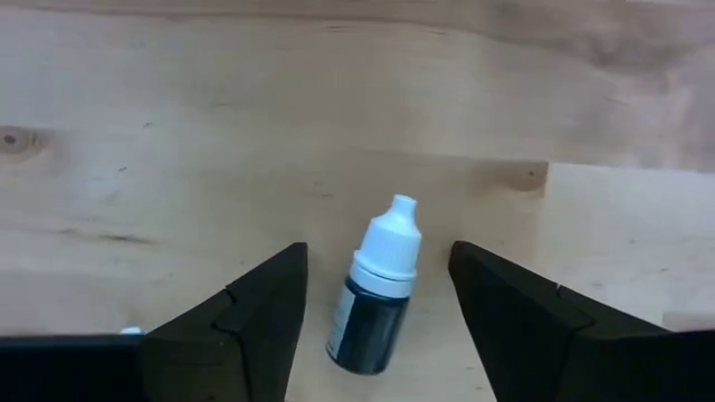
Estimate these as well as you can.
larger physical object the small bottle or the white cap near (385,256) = small bottle
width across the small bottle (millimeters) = 17
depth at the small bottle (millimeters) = 94
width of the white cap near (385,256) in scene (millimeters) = 14
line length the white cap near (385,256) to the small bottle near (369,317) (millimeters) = 17
